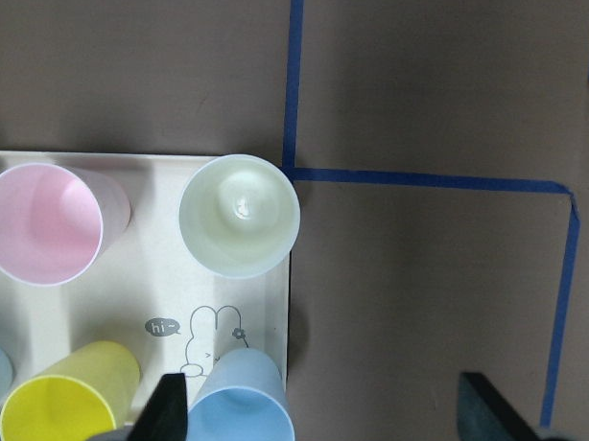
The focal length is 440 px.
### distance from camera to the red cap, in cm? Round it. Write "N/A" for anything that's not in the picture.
N/A

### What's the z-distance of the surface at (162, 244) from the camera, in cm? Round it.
36

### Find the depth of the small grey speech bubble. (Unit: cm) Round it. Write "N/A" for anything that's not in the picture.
37

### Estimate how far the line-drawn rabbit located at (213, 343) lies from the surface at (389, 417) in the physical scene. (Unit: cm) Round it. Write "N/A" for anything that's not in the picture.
17

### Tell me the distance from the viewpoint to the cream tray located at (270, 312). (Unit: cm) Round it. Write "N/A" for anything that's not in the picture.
37

